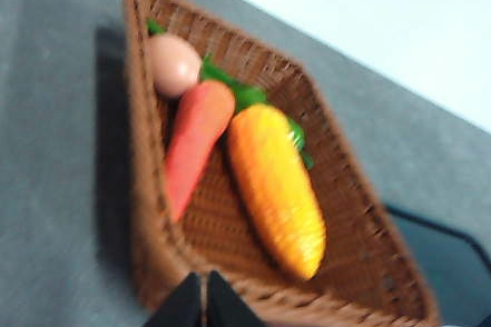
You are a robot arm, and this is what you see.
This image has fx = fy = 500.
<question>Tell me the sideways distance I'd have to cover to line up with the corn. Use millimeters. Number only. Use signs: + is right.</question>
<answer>42</answer>
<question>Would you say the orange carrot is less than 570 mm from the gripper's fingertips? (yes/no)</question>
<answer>Yes.</answer>
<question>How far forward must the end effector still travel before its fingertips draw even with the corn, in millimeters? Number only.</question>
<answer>210</answer>
